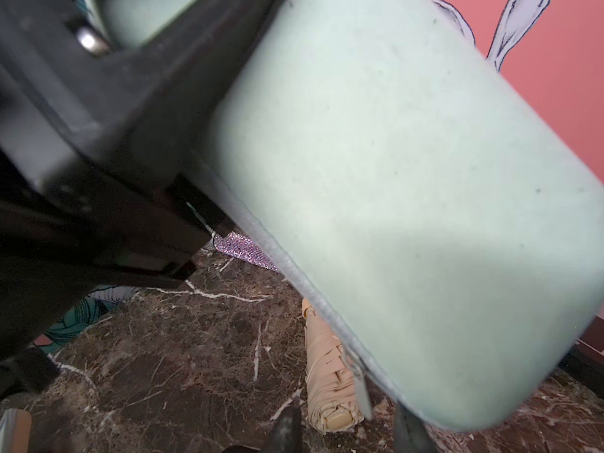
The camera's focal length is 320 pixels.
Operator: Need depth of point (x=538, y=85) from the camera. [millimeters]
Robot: About 395 millimeters.
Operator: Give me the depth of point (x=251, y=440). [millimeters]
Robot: About 317 millimeters.
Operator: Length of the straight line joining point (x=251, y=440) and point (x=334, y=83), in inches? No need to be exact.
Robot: About 13 inches.
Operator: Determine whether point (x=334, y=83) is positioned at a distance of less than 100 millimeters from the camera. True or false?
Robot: True.
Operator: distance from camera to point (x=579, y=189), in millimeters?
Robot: About 69 millimeters.
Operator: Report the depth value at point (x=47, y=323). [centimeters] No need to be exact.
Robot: About 10 centimeters.
